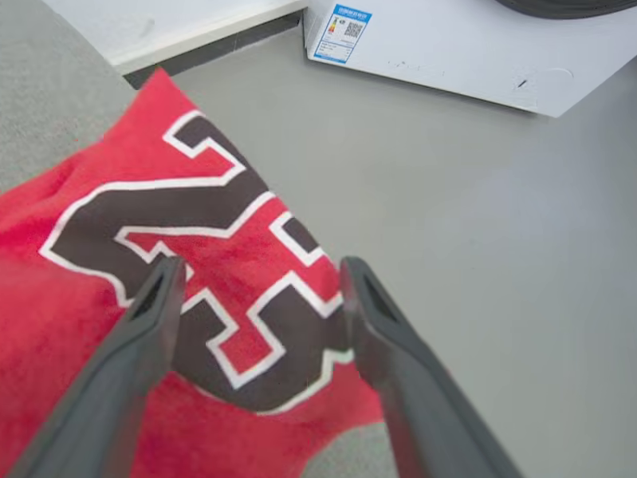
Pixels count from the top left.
1. Tell me if the surface at (88,90) is nearer to the camera than 10 in. Reply YES or NO.
YES.
2. Tell me if the surface at (417,174) is nearer to the camera than 12 in. Reply YES or NO.
NO.
3. Tell me if the surface at (442,122) is nearer to the camera than 67 in. Reply YES or NO.
YES.
4. Tell me if the surface at (464,234) is nearer to the camera than 50 in. Reply YES or NO.
YES.
5. Tell me if the surface at (466,37) is nearer to the camera than 50 in. Reply YES or NO.
YES.
6. Tell me if the surface at (231,94) is nearer to the camera than 20 in. Reply YES or NO.
NO.
